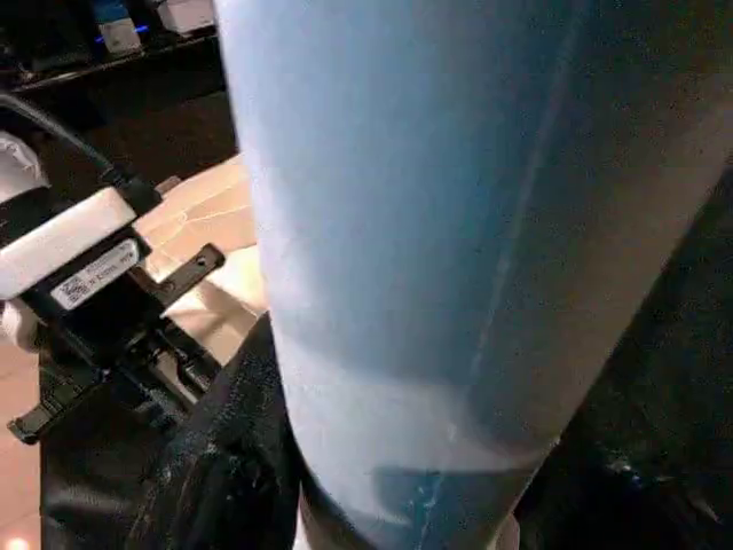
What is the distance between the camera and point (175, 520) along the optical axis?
0.196 feet

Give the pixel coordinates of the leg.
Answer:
(457, 229)

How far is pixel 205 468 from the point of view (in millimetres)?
66

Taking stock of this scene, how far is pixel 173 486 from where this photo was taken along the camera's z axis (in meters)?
0.06
